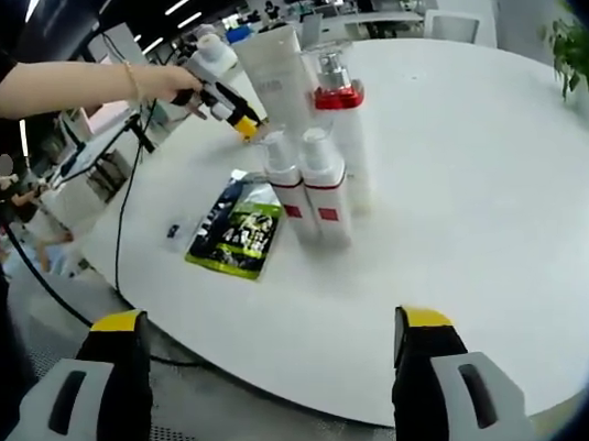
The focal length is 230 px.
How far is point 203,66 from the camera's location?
29.1 cm

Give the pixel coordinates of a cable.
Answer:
(120,220)

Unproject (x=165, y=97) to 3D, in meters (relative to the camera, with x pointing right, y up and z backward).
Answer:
(-0.215, 0.210, -0.313)

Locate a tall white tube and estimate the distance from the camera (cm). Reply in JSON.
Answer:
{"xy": [280, 68], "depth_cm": 15.6}

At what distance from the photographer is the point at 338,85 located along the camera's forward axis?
0.15m

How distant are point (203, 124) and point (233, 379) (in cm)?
62.1

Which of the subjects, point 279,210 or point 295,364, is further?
point 279,210

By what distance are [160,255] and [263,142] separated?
0.800 ft

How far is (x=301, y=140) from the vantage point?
0.482 feet

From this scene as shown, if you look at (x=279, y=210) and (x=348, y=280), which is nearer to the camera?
(x=348, y=280)

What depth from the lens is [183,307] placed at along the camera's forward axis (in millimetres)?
230

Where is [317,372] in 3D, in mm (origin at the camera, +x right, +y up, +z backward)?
(21, -120, -156)

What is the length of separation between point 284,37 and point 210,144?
0.38m

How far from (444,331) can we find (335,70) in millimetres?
170

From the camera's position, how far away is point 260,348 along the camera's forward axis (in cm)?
18.2

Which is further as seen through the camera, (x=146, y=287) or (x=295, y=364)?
(x=146, y=287)

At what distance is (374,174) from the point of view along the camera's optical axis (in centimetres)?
27.1

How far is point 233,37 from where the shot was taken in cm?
206.1

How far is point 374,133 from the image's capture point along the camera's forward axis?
1.052 feet

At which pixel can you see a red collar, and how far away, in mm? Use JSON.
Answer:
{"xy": [338, 97], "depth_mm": 152}
